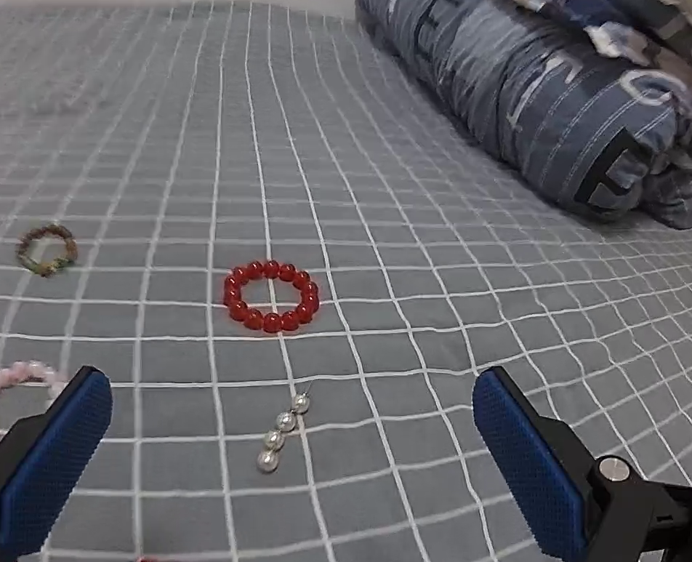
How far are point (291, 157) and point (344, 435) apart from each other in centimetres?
38.2

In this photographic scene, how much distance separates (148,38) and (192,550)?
3.133ft

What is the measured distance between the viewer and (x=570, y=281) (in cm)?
44.0

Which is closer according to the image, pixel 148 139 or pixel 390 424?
pixel 390 424

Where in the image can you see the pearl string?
[270,460]

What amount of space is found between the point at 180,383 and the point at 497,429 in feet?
0.699

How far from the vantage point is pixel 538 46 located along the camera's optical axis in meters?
0.567

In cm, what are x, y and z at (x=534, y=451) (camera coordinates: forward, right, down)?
(8.3, 4.0, 3.6)

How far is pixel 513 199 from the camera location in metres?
0.593

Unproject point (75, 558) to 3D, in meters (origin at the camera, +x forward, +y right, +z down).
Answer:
(0.160, -0.127, 0.141)

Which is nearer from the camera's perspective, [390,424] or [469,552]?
[469,552]

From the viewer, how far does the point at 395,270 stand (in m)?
0.398

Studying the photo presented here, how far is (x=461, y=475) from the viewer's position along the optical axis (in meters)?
0.258

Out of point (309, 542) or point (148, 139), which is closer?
point (309, 542)

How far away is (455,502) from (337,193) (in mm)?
345

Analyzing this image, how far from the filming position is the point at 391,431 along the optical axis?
27.4 centimetres

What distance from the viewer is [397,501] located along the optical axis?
23.7 cm

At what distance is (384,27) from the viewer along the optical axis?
946mm

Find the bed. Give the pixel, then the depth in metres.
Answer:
(358, 139), 0.636 metres
